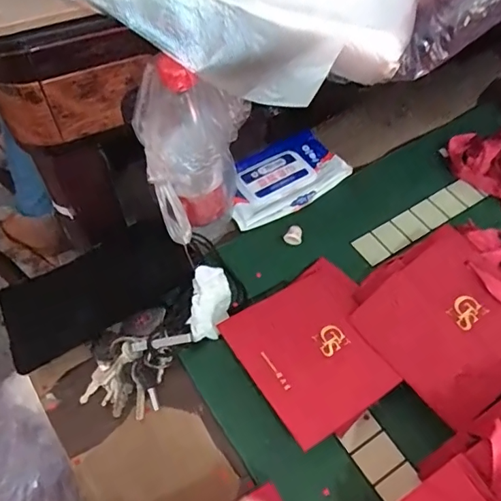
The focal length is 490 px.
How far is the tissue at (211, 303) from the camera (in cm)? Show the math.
Endpoints: (208, 265), (196, 342)
Physical span ≈ 7.9 cm
Span in the image = √((208 − 196)² + (342 − 265)²) = 78 px
Depth = focal length × physical span / span in the image = 490 × 7.9 / 78 = 49.6 cm
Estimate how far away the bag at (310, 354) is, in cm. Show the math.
Endpoints: (277, 292), (360, 415)
Physical span ≈ 14.3 cm
Span in the image = √((360 − 277)² + (415 − 292)²) = 148 px
Depth = focal length × physical span / span in the image = 490 × 14.3 / 148 = 47.3 cm
